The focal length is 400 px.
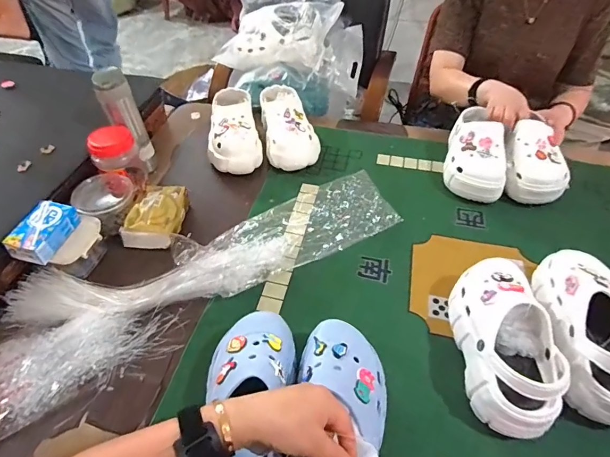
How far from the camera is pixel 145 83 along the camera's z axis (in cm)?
96.6

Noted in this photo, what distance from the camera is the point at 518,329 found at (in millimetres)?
553

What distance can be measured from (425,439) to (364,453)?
0.637ft

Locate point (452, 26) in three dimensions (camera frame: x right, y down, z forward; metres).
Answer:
(0.391, -0.540, 1.099)

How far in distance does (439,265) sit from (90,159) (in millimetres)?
694

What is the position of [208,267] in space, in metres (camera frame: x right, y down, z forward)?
(-0.156, 0.063, 0.633)

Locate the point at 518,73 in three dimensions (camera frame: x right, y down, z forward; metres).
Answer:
(0.541, -0.395, 1.063)

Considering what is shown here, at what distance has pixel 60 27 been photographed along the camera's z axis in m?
1.683

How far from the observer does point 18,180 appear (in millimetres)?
731

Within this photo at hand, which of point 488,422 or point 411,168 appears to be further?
point 411,168

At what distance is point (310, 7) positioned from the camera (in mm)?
1184

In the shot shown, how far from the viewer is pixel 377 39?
56.21 inches

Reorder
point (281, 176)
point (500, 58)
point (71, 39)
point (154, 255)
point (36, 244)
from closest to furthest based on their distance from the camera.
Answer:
point (36, 244), point (154, 255), point (281, 176), point (500, 58), point (71, 39)

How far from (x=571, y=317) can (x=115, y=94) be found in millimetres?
858

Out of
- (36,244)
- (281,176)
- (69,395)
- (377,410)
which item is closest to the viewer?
(377,410)

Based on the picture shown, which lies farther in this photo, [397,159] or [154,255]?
[397,159]

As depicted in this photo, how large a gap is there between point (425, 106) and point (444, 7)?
26.6cm

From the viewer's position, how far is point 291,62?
1127mm

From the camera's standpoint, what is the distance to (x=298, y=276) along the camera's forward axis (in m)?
0.702

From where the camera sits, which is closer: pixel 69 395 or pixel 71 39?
pixel 69 395

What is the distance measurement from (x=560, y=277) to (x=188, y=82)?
1.720 m

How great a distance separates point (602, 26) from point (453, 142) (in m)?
0.506

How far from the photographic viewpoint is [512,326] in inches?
21.70
